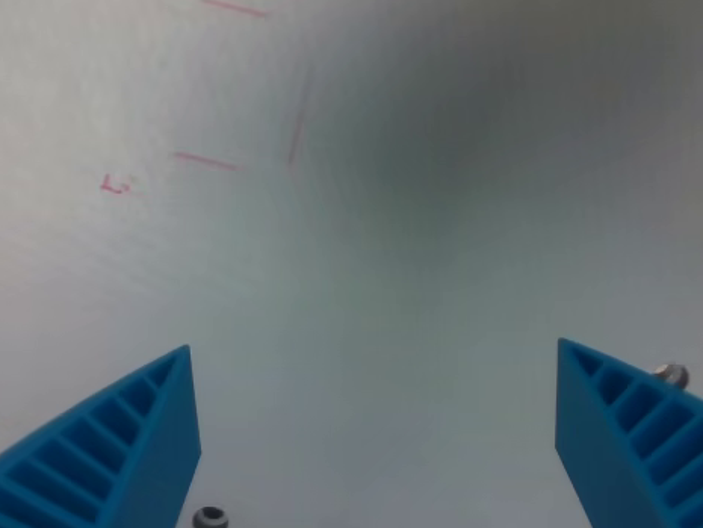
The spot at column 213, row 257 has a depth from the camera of 41.9 cm.
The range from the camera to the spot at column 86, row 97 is 39.6 cm.
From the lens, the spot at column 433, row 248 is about 41.8 cm away.
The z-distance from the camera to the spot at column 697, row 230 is 41.7 cm.
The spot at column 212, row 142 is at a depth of 40.2 cm.
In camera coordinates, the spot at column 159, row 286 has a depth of 42.3 cm.
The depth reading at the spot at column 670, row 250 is 42.0 cm.
